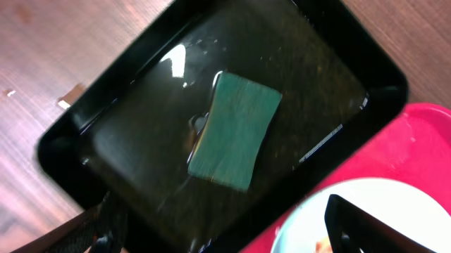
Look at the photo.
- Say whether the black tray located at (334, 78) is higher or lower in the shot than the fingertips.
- In the shot, the black tray located at (334, 78) appears higher than the fingertips.
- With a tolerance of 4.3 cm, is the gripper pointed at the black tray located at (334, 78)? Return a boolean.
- False
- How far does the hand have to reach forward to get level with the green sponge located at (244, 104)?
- 113 mm.
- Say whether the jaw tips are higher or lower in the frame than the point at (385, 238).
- The jaw tips are higher in the frame.
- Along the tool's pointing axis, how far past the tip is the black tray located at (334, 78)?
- Close to 148 mm.
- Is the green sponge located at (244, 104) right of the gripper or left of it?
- From what I can see, right.
